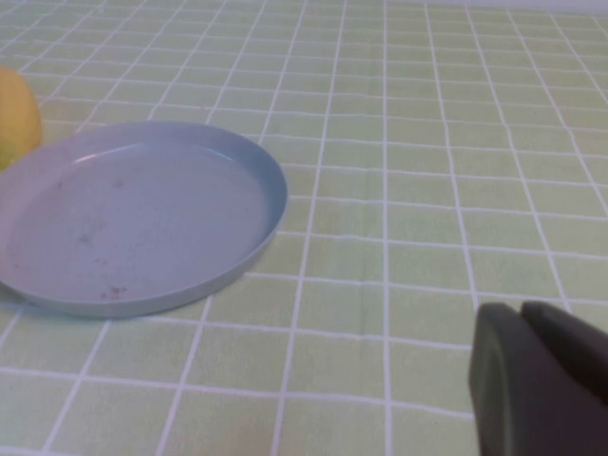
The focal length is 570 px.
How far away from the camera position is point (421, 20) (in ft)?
2.432

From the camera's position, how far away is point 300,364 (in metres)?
0.288

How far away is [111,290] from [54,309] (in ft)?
0.103

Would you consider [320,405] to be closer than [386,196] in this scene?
Yes

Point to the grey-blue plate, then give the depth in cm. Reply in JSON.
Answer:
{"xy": [133, 218], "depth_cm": 37.4}

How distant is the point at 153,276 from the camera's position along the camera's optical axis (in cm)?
33.2

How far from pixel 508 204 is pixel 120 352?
0.910 ft

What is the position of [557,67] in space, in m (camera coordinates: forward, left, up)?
(0.623, -0.273, 0.185)

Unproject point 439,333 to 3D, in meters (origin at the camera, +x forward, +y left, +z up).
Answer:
(0.308, -0.073, -0.050)

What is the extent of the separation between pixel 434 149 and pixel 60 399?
333 millimetres

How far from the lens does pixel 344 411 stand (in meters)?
0.267

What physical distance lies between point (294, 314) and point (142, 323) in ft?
0.266

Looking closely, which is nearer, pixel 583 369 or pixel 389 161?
pixel 583 369

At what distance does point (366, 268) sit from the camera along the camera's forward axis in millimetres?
349

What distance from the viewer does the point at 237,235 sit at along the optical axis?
1.192 feet

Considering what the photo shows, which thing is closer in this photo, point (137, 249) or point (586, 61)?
point (137, 249)

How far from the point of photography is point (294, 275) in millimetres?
341

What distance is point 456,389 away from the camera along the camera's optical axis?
11.04 inches
